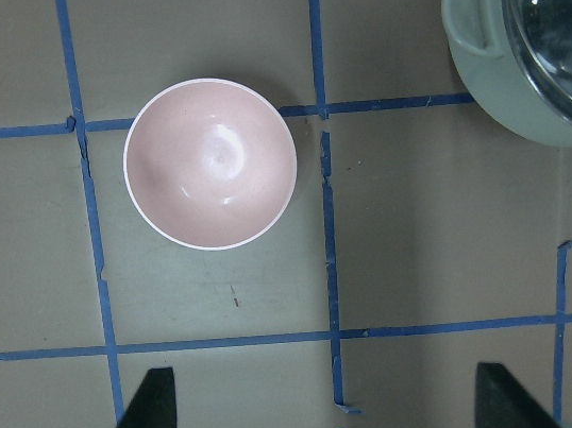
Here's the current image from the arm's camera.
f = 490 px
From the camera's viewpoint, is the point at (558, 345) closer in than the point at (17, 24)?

No.

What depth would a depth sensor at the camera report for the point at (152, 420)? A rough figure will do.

12 centimeters.

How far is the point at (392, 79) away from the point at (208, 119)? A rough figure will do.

18 centimeters.

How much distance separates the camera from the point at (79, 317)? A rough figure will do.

53 centimeters.

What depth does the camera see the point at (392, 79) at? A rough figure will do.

47 centimeters.

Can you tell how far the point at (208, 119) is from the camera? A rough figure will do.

47 centimeters.

